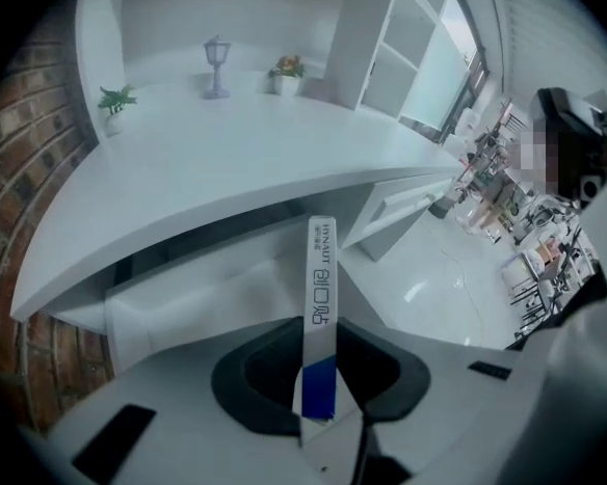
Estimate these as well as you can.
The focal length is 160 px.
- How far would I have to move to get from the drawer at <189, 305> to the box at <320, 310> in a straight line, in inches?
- 9.3 in
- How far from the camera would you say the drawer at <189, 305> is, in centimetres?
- 21.6 cm
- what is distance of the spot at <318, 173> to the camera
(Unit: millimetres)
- 117 mm
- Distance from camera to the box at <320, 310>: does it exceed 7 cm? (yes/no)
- yes
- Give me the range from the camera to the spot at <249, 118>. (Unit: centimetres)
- 20.0 cm
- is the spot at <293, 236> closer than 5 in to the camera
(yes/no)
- no
